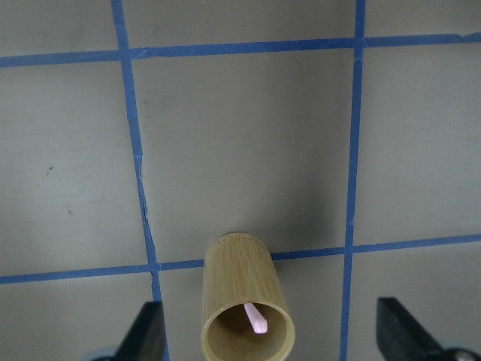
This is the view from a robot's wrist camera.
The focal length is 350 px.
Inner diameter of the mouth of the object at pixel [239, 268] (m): 0.072 m
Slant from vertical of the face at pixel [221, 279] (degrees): 0°
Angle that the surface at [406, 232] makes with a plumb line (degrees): 90°
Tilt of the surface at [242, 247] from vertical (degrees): 0°
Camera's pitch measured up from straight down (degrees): 18°
